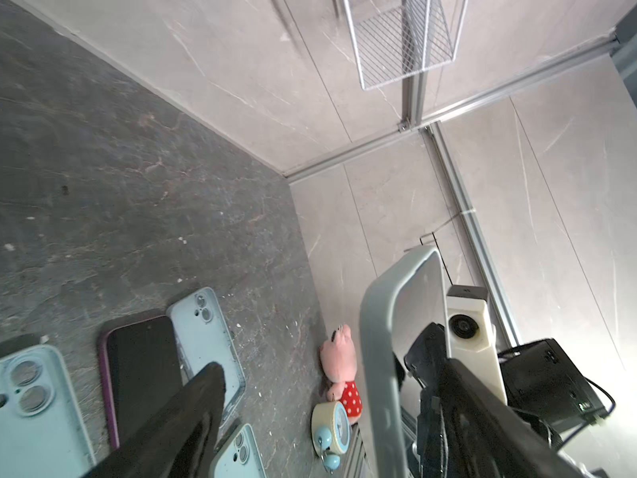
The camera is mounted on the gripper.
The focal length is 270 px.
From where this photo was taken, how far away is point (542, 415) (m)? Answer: Approximately 0.228 m
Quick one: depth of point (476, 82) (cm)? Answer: Approximately 66.7 cm
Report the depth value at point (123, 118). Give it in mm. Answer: Approximately 338 mm
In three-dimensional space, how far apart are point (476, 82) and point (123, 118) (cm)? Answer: Approximately 77.6 cm
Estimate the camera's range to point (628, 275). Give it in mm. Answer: Approximately 616 mm
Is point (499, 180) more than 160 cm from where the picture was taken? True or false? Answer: False
